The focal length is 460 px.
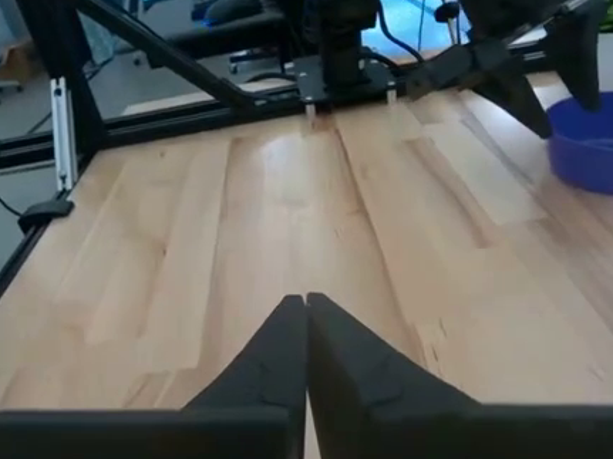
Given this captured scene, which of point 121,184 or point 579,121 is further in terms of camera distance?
point 121,184

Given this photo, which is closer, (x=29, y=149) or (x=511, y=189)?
(x=511, y=189)

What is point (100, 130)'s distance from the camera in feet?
2.00

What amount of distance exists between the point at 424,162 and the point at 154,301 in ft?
0.94

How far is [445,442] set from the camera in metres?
0.04

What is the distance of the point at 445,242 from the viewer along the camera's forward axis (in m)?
0.36

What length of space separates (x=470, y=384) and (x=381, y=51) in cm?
53.9

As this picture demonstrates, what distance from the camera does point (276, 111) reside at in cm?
61.8

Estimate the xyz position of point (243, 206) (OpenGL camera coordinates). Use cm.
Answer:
(-6.1, 2.2, -44.4)

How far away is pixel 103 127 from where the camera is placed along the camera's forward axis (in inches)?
24.11

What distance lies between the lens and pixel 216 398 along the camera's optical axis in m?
0.06

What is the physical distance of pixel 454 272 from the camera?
0.34 meters

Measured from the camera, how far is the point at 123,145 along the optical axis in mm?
621

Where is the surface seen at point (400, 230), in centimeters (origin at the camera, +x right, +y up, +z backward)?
(7.5, -0.1, -38.4)

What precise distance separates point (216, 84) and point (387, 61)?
0.23 m

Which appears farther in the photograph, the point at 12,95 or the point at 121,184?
the point at 12,95

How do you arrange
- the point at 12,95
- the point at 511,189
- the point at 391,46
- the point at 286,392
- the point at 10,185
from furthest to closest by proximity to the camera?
the point at 12,95 > the point at 391,46 > the point at 10,185 > the point at 511,189 > the point at 286,392

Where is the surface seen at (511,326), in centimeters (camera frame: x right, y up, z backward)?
(12.4, -5.9, -29.3)

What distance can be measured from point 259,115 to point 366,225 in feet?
0.96

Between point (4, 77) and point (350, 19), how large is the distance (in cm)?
400.5

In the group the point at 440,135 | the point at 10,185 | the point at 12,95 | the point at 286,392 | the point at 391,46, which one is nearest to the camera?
the point at 286,392

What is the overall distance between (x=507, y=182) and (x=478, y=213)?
0.06 m

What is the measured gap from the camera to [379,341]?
82 mm
